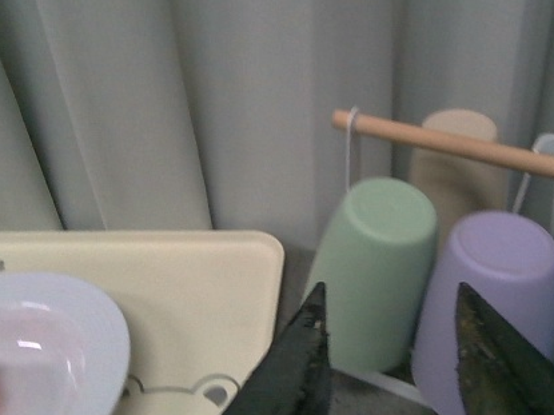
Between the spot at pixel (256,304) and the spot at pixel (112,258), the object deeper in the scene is the spot at pixel (112,258).
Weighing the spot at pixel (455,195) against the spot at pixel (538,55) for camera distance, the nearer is the spot at pixel (455,195).
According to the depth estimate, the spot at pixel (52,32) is 403mm from the camera.
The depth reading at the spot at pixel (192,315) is 456mm.
